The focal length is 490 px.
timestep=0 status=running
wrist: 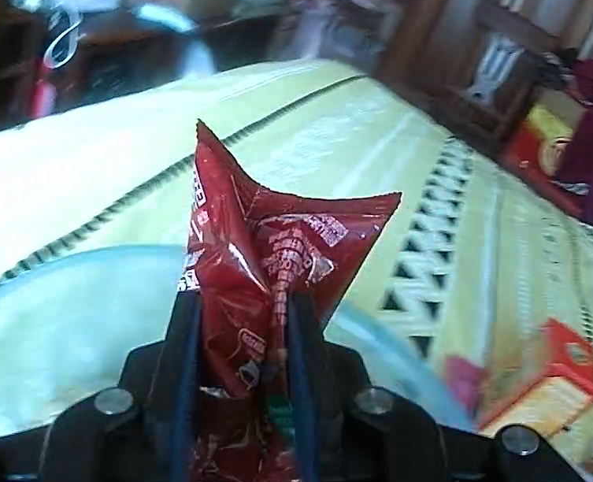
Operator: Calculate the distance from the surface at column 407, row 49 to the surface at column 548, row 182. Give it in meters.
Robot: 0.87 meters
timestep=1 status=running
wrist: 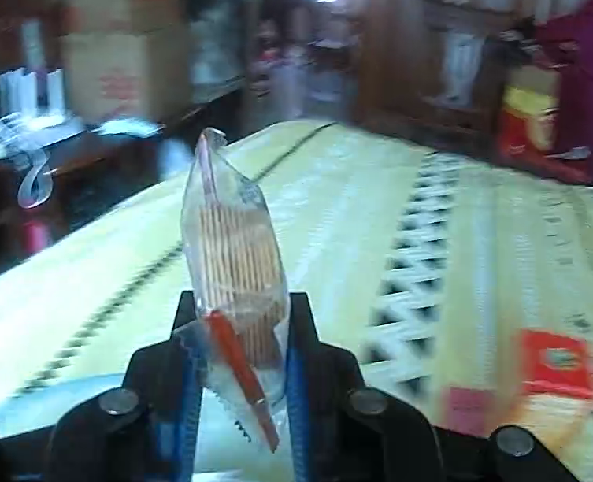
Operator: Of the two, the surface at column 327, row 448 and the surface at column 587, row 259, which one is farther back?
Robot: the surface at column 587, row 259
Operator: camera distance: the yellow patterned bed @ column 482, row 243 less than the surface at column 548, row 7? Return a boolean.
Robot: true
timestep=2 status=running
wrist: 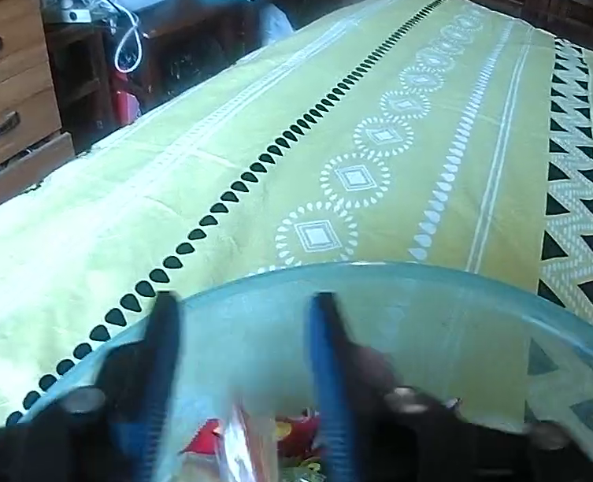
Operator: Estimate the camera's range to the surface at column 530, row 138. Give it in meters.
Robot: 0.60 meters
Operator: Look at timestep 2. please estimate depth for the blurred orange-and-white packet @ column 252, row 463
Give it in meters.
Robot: 0.18 meters
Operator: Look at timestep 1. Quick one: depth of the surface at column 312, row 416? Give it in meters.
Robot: 0.08 meters
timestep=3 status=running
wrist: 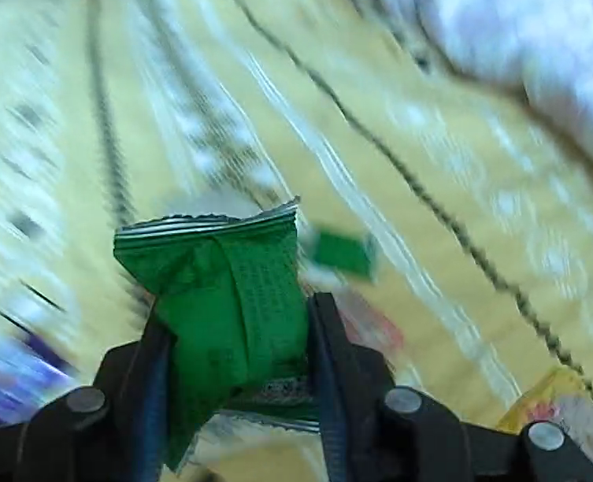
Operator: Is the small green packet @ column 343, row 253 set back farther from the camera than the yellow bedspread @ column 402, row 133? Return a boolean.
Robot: false
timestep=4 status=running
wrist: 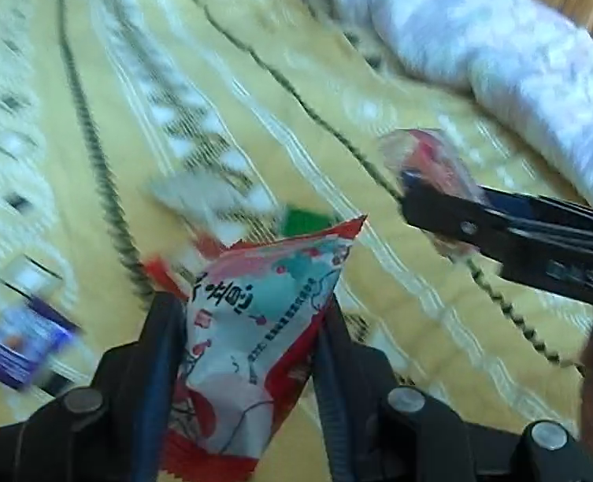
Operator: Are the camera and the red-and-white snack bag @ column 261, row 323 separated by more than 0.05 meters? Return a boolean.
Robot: true
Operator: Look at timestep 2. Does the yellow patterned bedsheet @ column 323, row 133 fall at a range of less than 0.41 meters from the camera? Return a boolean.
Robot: false
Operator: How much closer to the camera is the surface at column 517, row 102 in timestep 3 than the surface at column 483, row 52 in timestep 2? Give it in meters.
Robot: 0.12 meters
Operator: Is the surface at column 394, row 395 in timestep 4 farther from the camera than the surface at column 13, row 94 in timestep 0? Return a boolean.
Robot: false
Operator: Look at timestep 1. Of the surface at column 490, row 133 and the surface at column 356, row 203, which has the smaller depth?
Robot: the surface at column 356, row 203
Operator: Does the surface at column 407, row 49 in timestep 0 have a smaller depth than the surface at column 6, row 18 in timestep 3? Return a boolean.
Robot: false
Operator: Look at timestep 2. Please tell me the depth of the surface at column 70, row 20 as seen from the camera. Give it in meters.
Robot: 0.97 meters
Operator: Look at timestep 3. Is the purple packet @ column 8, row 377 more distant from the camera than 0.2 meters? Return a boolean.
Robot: true
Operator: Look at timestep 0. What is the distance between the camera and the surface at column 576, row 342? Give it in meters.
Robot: 0.41 meters
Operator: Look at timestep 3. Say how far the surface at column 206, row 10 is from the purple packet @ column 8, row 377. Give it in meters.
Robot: 0.87 meters
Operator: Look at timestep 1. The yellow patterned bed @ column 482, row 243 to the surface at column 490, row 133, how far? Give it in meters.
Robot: 1.10 meters
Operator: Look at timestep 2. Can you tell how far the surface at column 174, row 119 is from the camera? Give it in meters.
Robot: 0.53 meters
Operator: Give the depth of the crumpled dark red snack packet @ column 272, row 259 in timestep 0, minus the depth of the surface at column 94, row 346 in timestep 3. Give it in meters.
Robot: -0.21 meters
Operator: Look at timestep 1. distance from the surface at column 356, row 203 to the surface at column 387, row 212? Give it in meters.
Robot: 0.06 meters
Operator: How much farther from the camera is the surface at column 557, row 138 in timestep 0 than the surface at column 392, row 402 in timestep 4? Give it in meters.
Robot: 1.50 meters
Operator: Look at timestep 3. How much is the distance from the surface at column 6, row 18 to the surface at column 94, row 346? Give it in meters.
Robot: 0.76 meters
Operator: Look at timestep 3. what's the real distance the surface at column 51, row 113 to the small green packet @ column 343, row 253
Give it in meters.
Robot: 0.39 meters
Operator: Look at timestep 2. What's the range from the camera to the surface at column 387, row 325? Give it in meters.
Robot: 0.25 meters
